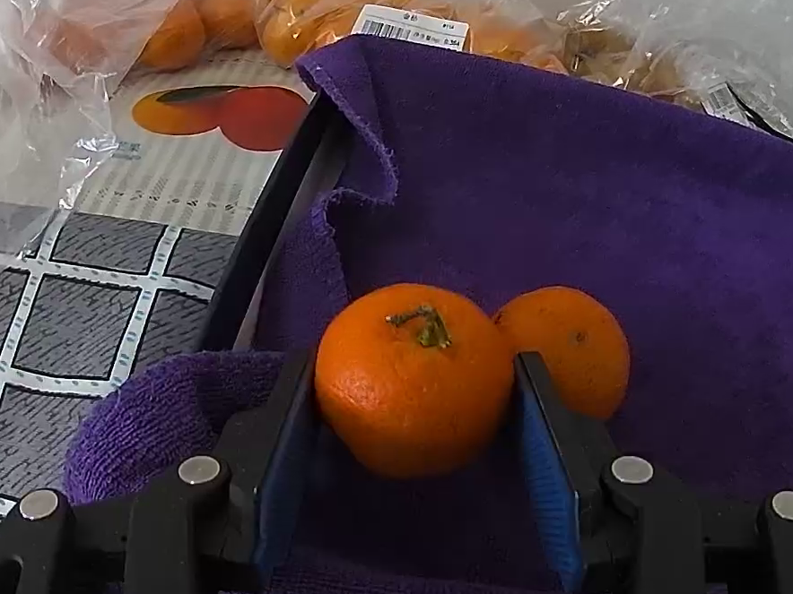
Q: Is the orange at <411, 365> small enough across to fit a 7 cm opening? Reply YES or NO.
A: YES
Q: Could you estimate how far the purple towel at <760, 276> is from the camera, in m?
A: The camera is 0.205 m from the purple towel at <760, 276>.
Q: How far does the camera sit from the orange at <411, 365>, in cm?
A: It's 9.7 cm away.
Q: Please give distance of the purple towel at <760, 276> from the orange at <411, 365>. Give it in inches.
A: They're about 7.3 in apart.
